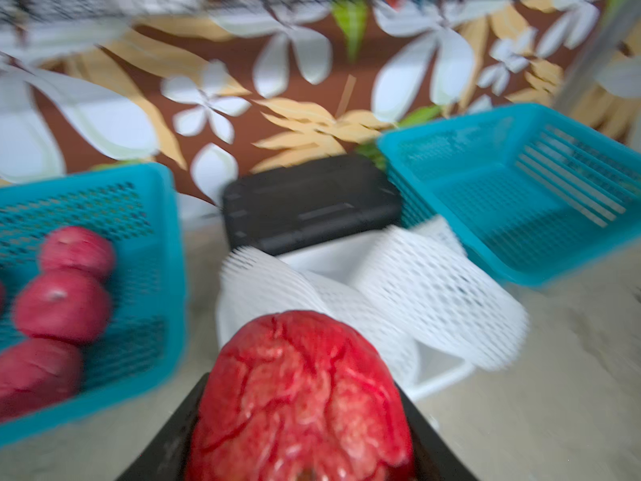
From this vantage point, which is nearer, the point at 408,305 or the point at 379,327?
the point at 408,305

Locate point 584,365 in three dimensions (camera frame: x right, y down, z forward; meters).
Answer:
(0.303, 0.135, 0.343)

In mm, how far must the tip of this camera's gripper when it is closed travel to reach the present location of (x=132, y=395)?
152

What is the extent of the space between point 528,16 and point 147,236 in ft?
2.148

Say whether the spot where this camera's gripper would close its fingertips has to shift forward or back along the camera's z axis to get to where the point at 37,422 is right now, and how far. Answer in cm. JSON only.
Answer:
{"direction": "forward", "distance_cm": 6.3}

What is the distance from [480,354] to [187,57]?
0.393 m

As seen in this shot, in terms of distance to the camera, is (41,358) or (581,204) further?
(581,204)

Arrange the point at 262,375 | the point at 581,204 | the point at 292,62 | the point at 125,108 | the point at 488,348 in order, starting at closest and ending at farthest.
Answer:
1. the point at 262,375
2. the point at 488,348
3. the point at 125,108
4. the point at 292,62
5. the point at 581,204

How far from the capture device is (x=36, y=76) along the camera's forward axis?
23.8 centimetres

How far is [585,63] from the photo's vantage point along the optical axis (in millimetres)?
565

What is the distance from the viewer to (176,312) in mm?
212

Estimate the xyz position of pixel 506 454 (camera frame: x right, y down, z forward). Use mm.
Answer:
(177, 192, 279)

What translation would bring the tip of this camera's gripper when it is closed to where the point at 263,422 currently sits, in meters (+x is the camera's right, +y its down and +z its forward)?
(-0.004, -0.012, -0.037)

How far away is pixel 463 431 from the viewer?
0.286 metres

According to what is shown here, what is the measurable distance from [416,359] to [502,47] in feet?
1.606

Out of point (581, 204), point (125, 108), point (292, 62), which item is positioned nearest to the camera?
point (125, 108)

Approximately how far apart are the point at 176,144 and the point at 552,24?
2.045 ft

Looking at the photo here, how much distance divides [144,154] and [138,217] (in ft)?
0.262

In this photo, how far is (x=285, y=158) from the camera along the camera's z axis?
0.433 meters

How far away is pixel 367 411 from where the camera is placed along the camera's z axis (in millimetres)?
64

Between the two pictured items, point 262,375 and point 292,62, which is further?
point 292,62

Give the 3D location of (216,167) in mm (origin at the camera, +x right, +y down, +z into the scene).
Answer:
(-158, -103, 393)

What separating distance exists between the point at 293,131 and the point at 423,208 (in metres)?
0.213

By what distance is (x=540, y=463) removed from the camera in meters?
0.279

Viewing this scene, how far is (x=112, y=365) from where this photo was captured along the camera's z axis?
0.890 ft

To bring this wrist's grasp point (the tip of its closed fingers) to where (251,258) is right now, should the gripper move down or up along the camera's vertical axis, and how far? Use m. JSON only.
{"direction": "up", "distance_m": 0.034}

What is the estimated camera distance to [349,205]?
366mm
